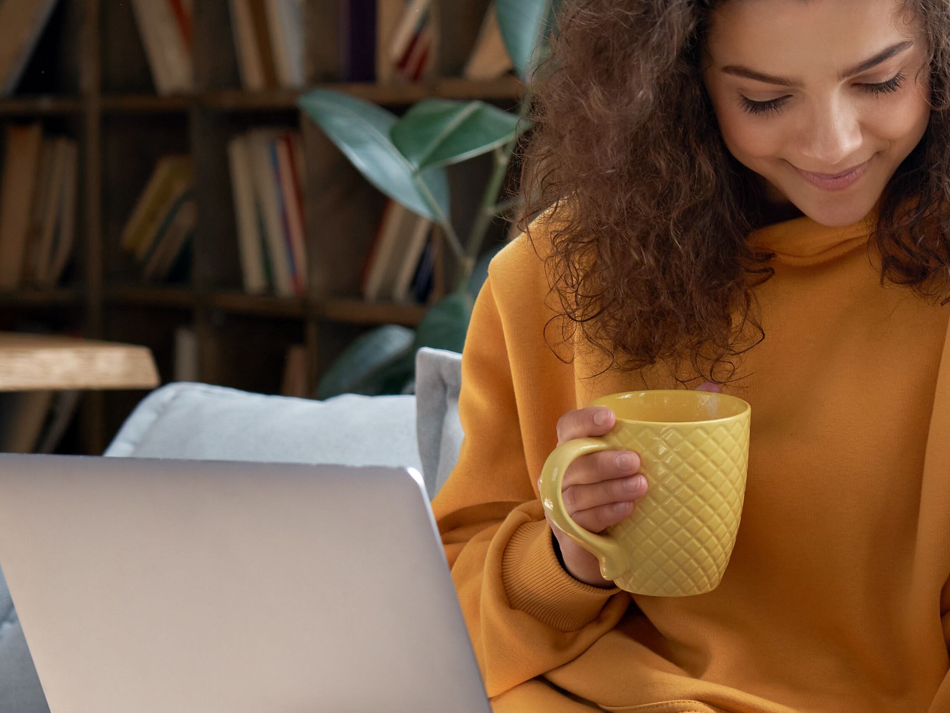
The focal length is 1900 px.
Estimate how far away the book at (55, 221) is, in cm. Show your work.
Endpoints: (66, 137), (44, 287)
True size ≈ 35.2 cm
Apparent size = √((66 - 44)² + (287 - 137)²) = 152 px
Distance from the camera = focal length × true size / apparent size = 1900 × 35.2 / 152 = 440.0 cm
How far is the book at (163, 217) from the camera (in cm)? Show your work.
Endpoints: (193, 167), (140, 274)
True size ≈ 27.1 cm
Apparent size = √((193 - 140)² + (274 - 167)²) = 119 px
Distance from the camera = focal length × true size / apparent size = 1900 × 27.1 / 119 = 432.7 cm
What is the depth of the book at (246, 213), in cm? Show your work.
Endpoints: (236, 135), (257, 294)
True size ≈ 33.7 cm
Apparent size = √((257 - 236)² + (294 - 135)²) = 160 px
Distance from the camera = focal length × true size / apparent size = 1900 × 33.7 / 160 = 400.2 cm
